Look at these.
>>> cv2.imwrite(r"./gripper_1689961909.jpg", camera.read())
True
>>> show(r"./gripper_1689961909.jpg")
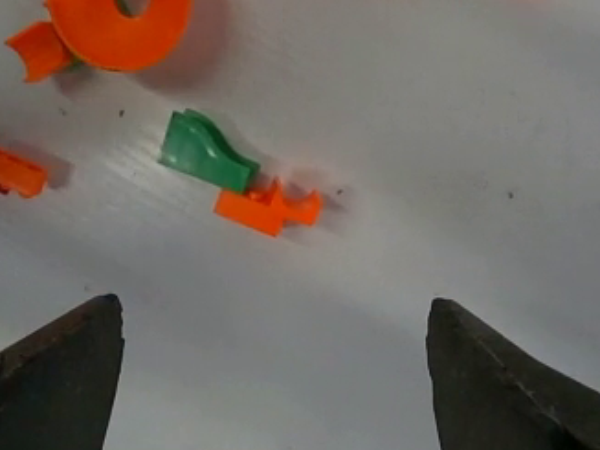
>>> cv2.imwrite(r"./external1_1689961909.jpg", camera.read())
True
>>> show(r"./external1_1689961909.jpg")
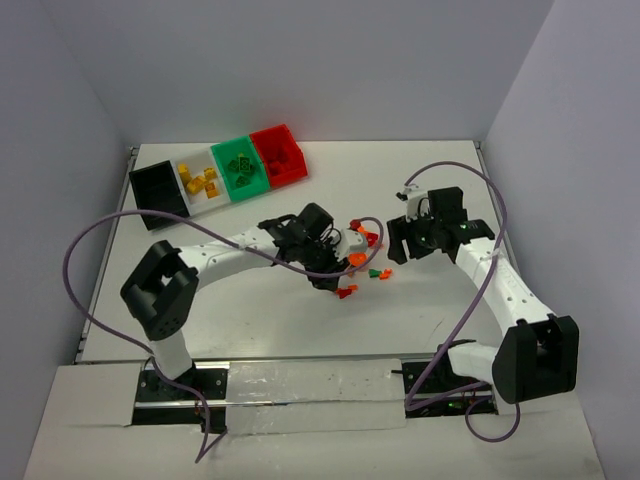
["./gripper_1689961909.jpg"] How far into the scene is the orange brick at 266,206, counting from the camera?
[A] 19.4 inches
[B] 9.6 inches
[B] 9.6 inches
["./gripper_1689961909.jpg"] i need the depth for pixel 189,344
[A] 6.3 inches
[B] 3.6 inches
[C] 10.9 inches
[C] 10.9 inches
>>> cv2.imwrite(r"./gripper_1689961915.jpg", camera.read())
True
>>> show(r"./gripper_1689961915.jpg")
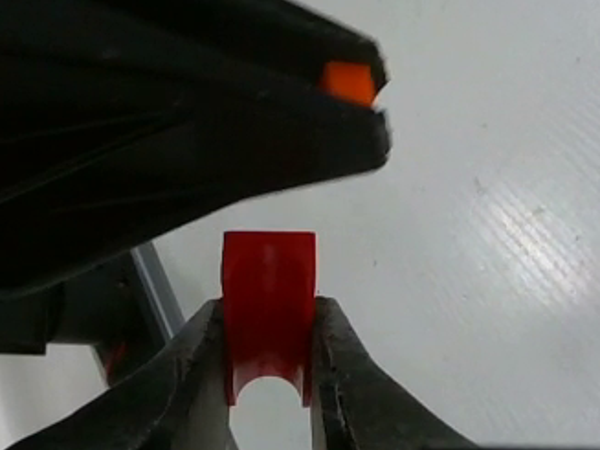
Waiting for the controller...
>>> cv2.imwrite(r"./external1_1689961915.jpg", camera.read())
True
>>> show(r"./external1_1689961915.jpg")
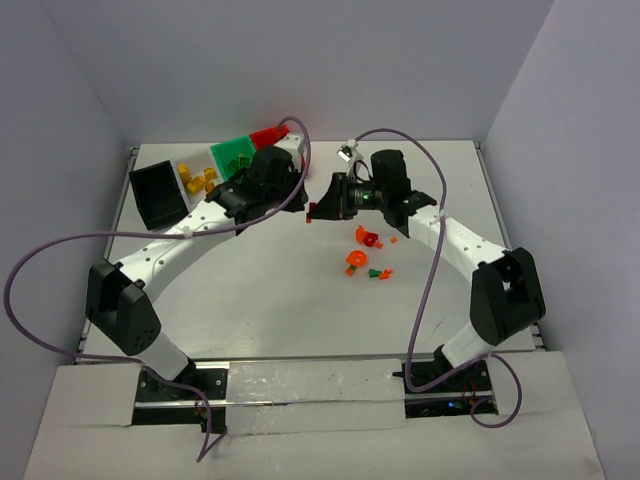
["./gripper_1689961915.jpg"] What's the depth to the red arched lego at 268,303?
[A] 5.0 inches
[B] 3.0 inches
[A] 5.0 inches
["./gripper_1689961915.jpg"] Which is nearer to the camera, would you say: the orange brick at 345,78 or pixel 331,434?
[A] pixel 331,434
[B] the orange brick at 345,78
[A] pixel 331,434
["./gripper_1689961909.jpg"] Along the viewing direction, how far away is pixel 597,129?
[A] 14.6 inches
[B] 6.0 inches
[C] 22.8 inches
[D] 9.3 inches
[D] 9.3 inches
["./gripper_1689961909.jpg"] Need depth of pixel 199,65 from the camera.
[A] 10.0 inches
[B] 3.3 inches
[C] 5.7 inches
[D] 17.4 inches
[A] 10.0 inches
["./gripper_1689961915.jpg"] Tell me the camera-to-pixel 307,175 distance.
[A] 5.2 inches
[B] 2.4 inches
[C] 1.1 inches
[A] 5.2 inches
